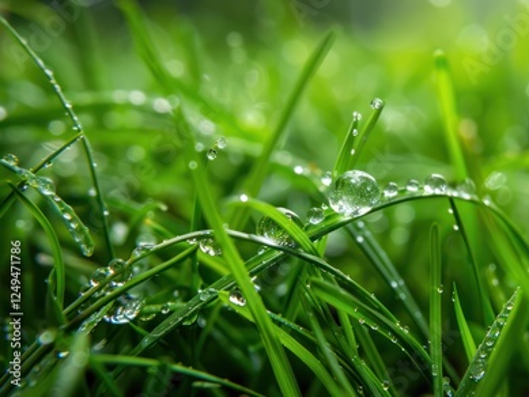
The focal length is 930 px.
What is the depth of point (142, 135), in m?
0.140
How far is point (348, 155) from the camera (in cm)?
9.5
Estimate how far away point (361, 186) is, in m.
0.093
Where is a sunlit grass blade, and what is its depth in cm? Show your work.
Location: (279, 129)
Opposite edges: (231, 226), (329, 31)
Size in pixels = sqrt((329 - 231)**2 + (226 - 31)**2) = 218 px
Physical size ~ 2.6 cm
Depth = focal length * physical size / size in pixels = 930 * 2.6 / 218 = 11.1 cm
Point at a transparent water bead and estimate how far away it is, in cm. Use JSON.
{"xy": [354, 193], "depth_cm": 9.3}
